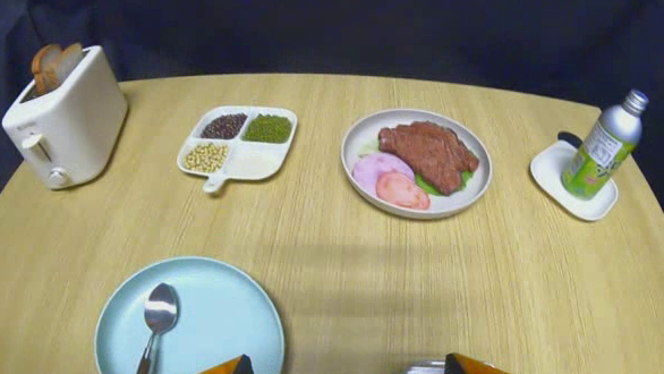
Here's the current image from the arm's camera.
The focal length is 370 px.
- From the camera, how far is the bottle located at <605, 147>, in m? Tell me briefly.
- The bottle located at <605, 147> sits 0.352 m from the camera.
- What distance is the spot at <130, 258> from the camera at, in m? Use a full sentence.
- Along the camera's viewing axis, the spot at <130, 258> is 0.387 m out.
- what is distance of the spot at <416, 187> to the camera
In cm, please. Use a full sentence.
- The spot at <416, 187> appears at a camera distance of 43.8 cm.
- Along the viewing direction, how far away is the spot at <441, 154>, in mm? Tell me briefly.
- The spot at <441, 154> sits 452 mm from the camera.
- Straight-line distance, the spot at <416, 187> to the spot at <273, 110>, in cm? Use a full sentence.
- The segment joining the spot at <416, 187> and the spot at <273, 110> has a length of 25.9 cm.
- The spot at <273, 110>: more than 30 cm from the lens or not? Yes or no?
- Yes
